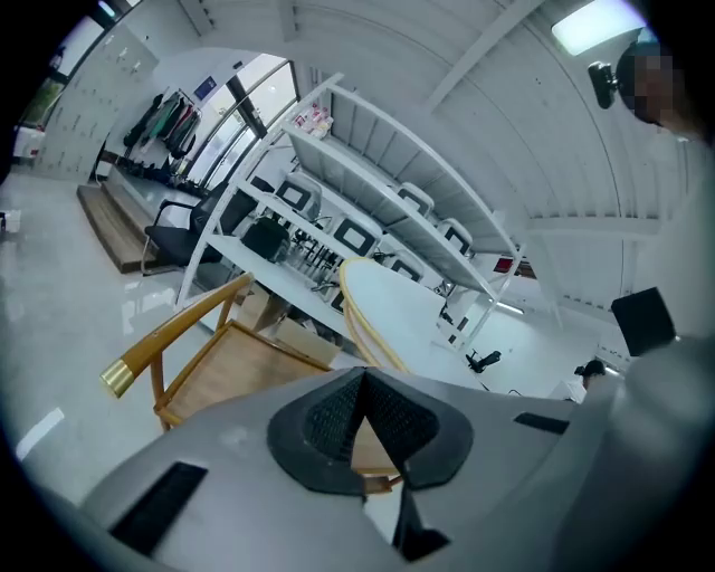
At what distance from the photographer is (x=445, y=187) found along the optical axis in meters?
1.104

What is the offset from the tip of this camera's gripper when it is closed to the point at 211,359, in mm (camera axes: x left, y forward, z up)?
(323, 161, -100)

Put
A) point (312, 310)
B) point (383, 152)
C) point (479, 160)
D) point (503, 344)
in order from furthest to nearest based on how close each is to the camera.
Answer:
point (503, 344) > point (479, 160) > point (383, 152) > point (312, 310)

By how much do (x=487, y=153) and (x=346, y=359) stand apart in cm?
274.7

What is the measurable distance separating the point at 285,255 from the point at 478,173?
2.255 metres

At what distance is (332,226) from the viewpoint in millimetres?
985

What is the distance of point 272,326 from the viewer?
122.2 centimetres

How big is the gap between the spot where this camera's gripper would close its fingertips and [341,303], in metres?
1.069

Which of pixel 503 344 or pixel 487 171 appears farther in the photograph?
pixel 503 344

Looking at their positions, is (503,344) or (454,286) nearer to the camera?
(454,286)

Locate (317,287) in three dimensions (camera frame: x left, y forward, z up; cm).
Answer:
(31.9, 120.7, -0.9)

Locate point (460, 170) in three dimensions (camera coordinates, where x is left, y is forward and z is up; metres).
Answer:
(-1.145, 1.573, 1.348)

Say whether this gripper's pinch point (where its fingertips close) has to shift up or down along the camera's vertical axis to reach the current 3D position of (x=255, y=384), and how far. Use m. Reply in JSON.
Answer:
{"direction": "down", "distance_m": 0.157}

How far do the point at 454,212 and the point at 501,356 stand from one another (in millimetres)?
4520

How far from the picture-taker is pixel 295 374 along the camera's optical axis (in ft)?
1.301

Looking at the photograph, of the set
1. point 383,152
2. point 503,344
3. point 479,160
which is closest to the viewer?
point 383,152

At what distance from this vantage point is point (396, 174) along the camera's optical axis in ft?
4.450

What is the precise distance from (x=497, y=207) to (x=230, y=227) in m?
2.834

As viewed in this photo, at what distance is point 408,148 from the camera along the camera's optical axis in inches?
37.57

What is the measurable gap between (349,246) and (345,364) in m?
1.084

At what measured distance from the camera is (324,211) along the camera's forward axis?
1.426 meters

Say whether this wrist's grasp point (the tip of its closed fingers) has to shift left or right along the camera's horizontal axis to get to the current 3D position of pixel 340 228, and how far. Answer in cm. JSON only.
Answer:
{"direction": "left", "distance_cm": 13.9}

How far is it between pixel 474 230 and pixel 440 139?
1.153 m

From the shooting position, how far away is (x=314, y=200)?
1043mm

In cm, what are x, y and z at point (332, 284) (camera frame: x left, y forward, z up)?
(20.4, 116.0, 1.5)

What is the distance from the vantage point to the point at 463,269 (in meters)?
1.198

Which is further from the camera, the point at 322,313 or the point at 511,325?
the point at 511,325
